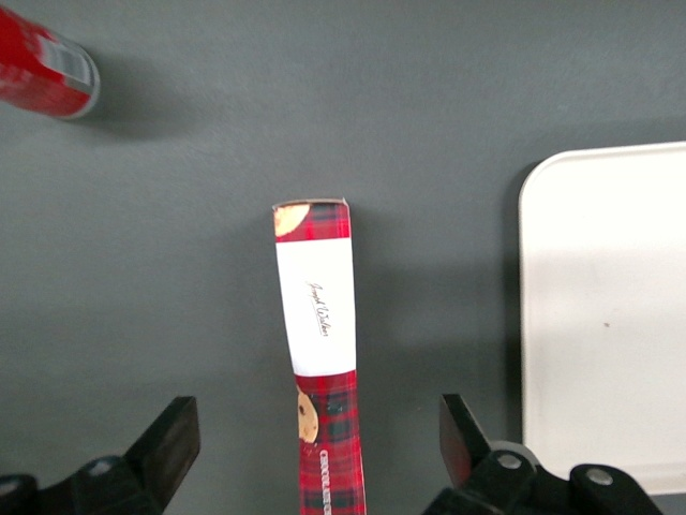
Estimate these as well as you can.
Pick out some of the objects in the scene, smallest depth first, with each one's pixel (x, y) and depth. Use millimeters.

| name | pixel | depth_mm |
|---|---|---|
| red plaid cookie box | [331, 471] | 229 |
| red soda can | [44, 72] | 233 |
| white plastic tray | [602, 239] | 299 |

